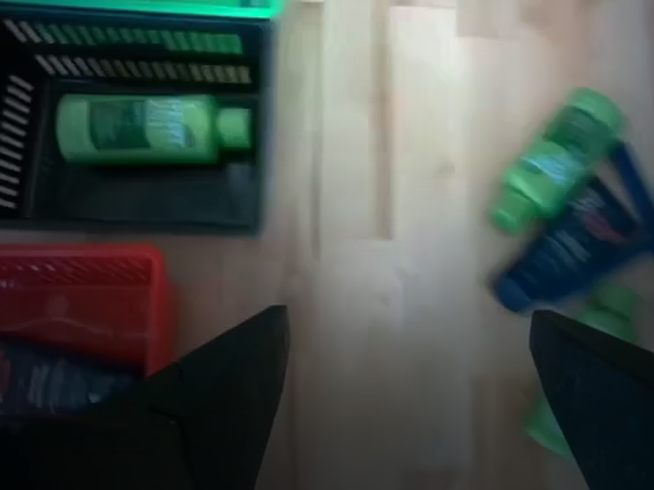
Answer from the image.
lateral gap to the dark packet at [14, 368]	18.7 cm left
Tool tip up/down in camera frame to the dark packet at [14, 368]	down
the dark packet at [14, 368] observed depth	21.5 cm
